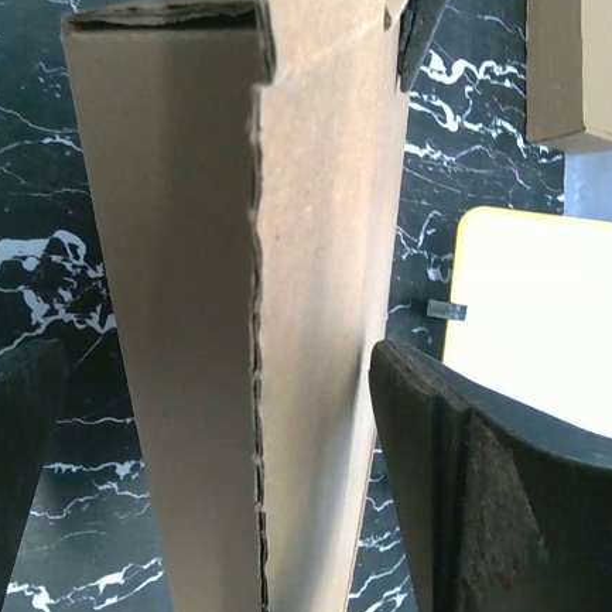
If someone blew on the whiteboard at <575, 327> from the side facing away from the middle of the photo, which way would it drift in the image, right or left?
left

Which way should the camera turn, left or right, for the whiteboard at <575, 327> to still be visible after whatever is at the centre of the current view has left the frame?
right

